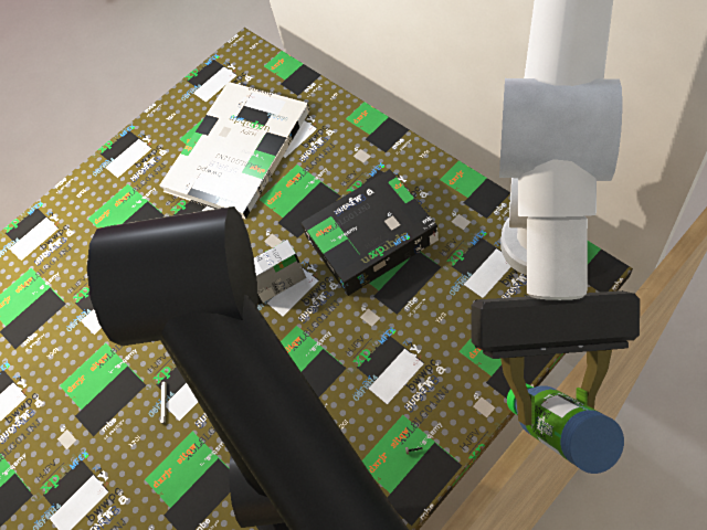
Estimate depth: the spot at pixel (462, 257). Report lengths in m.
The z-distance from the camera to the spot at pixel (462, 257) is 1.131 m.
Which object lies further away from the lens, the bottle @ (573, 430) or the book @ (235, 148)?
Between the bottle @ (573, 430) and the book @ (235, 148), the one lying at greater depth is the book.
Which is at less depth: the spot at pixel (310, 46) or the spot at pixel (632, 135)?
Of the spot at pixel (310, 46) and the spot at pixel (632, 135), the shallower in depth is the spot at pixel (632, 135).
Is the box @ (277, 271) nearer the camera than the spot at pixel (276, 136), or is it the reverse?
Between the spot at pixel (276, 136) and the box @ (277, 271), the nearer to the camera turns out to be the box @ (277, 271).
